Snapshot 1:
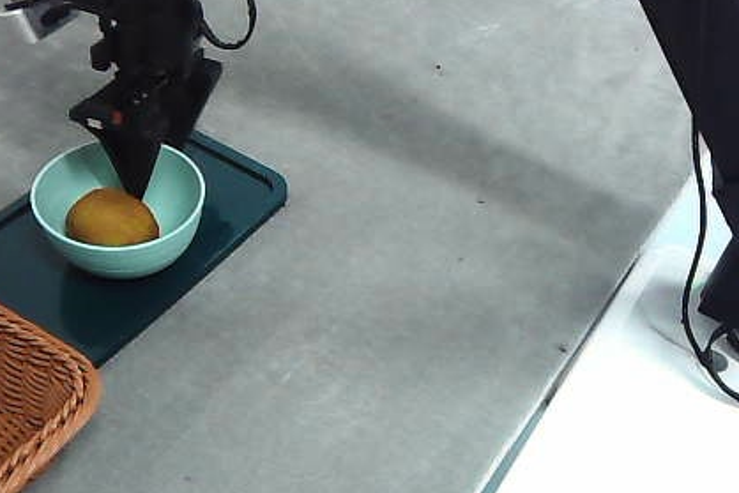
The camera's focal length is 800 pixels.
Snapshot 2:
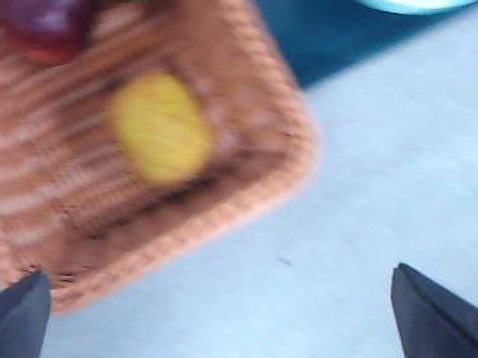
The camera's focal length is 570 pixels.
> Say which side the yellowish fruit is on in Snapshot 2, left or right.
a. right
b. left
b
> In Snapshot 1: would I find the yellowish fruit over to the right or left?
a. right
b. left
b
